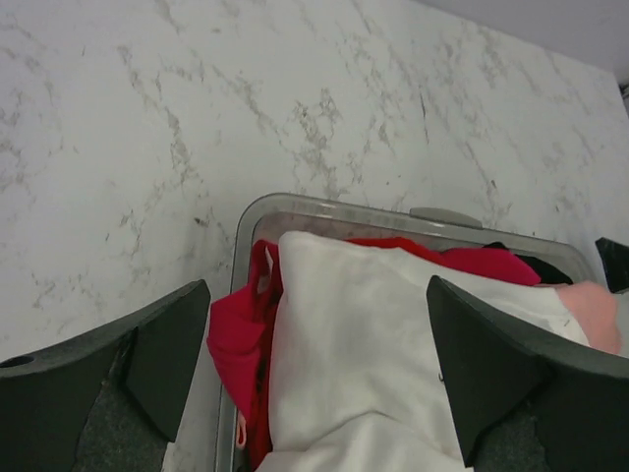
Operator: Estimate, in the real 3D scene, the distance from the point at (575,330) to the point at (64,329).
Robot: 0.443 meters
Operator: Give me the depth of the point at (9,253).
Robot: 0.321 meters
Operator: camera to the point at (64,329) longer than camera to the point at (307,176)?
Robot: no
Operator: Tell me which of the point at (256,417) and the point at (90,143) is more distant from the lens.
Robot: the point at (90,143)
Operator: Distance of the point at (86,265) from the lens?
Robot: 0.339 meters
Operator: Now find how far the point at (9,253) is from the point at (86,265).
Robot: 0.059 meters
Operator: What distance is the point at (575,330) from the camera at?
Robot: 0.340 meters
